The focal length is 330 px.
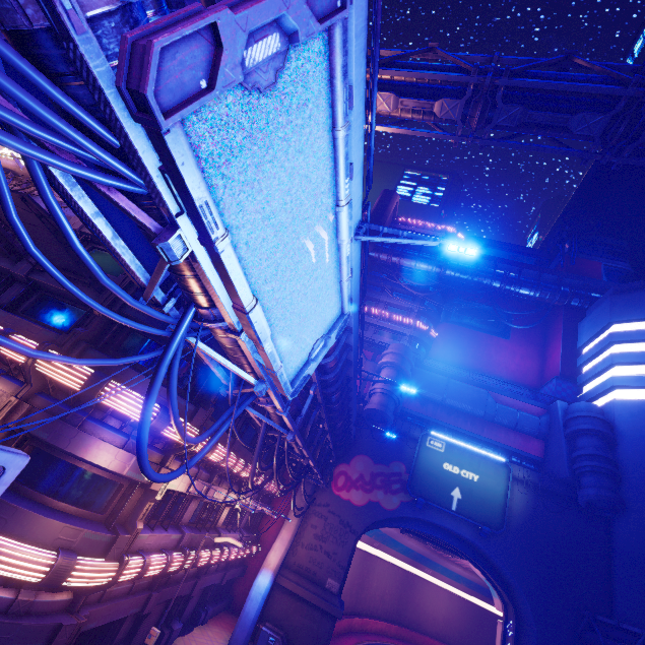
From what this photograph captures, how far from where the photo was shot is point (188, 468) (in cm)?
778

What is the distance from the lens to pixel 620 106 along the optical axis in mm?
11193

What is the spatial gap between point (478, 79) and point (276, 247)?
40.6 ft

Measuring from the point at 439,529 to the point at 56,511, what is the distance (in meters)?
28.3

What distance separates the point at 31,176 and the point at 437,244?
326 inches

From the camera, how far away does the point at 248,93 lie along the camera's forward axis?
11.5 feet

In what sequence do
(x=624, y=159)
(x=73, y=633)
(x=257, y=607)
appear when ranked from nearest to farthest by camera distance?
(x=73, y=633) → (x=624, y=159) → (x=257, y=607)

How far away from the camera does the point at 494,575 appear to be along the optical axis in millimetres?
26025

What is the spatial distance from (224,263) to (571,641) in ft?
111

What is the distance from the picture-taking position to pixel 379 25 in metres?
6.70

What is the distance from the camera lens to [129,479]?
452 inches

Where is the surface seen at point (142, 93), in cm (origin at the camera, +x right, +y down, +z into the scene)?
(-139, -177, 252)

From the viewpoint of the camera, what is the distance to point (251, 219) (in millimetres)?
4390

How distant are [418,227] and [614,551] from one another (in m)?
49.1

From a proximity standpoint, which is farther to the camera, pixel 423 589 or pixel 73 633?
pixel 423 589

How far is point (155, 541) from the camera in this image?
44.2ft

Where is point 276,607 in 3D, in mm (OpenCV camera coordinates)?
(-3337, 20816, 23674)

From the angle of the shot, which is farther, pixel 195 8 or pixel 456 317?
pixel 456 317

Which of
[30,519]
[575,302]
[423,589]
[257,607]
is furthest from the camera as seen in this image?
[423,589]

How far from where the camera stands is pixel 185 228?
14.1 feet

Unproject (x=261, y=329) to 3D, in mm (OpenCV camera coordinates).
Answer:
(-1027, 120, 5474)

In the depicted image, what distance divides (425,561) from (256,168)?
2389 inches

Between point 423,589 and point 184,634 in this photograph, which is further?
point 423,589
